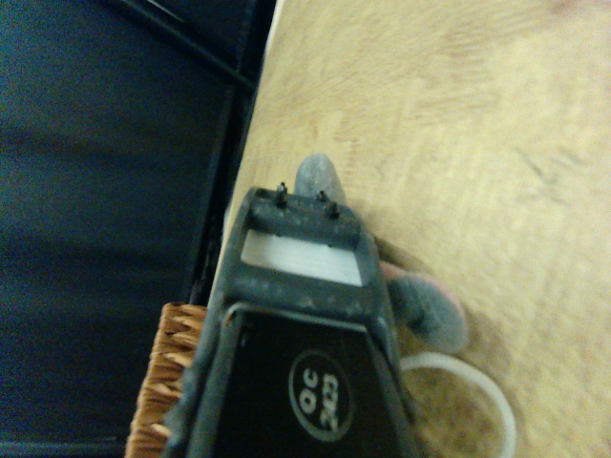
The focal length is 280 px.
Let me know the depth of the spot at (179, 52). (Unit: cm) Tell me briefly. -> Somewhere near 48.8 centimeters.
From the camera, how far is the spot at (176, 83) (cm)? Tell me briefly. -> Close to 49.0 centimeters.
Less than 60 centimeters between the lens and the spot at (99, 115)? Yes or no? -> Yes.
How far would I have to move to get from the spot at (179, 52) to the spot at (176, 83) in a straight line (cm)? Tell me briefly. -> Roughly 5.3 centimeters.
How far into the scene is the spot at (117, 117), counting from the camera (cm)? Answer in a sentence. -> It's roughly 46.4 centimeters from the lens.
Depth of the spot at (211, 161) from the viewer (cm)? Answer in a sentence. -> Its depth is about 52.0 centimeters.
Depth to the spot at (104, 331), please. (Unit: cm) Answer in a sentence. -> It's roughly 47.5 centimeters from the lens.
